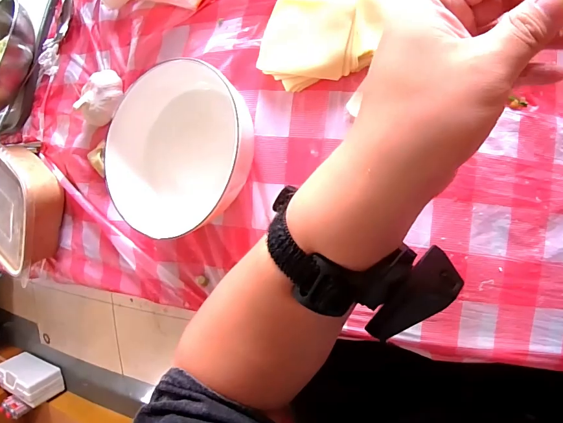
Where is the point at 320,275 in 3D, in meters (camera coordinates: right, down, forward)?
(0.020, 0.033, 0.204)

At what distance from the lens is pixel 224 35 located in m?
0.33

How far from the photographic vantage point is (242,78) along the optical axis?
0.32m

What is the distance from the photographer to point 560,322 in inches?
9.62

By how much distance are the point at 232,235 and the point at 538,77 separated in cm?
25.9

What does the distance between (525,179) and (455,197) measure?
0.180ft

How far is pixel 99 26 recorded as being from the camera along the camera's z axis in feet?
1.26

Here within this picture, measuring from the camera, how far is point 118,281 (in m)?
0.39

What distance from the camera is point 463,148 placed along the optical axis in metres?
0.16

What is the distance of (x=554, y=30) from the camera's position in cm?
13.8

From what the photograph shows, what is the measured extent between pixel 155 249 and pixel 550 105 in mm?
361

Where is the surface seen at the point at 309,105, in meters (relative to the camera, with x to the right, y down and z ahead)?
(0.019, -0.084, 0.312)

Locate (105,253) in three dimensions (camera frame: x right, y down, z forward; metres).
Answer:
(-0.191, 0.037, 0.393)

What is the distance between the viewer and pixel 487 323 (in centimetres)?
26.7

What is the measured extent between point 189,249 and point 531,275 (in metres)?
0.29

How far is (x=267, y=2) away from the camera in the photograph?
32.0 cm
